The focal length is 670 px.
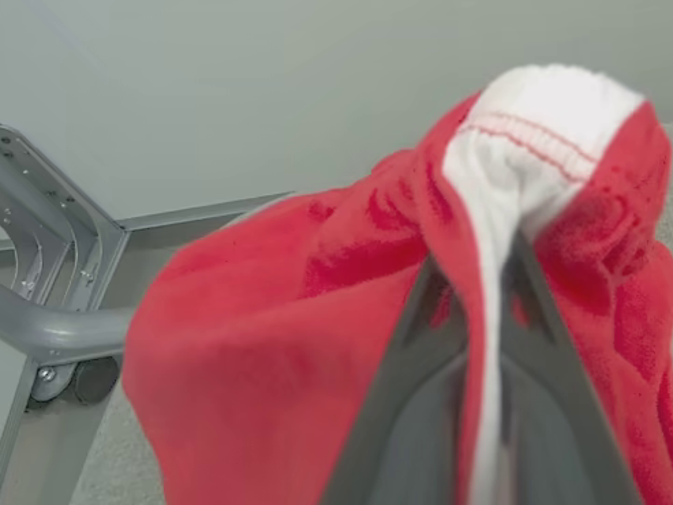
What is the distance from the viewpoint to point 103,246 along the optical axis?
2.397ft

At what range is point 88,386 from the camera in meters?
0.680

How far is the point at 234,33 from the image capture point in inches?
19.92

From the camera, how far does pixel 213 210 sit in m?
0.685

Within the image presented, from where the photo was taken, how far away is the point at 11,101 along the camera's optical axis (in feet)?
1.903

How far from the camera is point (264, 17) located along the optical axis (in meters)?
0.493

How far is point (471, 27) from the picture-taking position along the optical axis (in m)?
0.484

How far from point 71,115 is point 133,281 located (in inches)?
8.07

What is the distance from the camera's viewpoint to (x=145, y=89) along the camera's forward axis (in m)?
0.560

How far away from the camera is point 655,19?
1.515 ft

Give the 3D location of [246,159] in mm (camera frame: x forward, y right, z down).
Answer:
(621, -77, -83)

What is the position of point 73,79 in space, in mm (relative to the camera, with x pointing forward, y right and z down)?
(555, -200, -134)

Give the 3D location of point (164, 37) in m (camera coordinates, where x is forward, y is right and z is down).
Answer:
(0.516, -0.124, -0.158)
